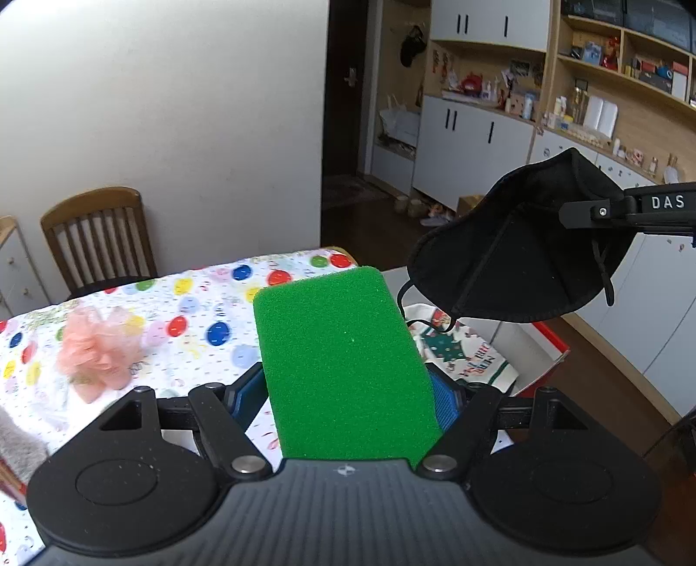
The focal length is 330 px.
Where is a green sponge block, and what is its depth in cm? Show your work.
Pixel: (346, 376)
Endpoints: (269, 392), (420, 359)
Apparent size = sqrt((420 - 269)^2 + (392 - 359)^2) = 155 px
True size: about 6.0 cm
Distance from the camera = focal length * true size / apparent size = 330 * 6.0 / 155 = 12.8 cm
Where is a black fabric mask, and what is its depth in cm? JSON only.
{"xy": [503, 262], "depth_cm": 21.2}
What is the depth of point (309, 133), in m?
1.132
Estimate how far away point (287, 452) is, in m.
0.105
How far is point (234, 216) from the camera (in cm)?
118.4
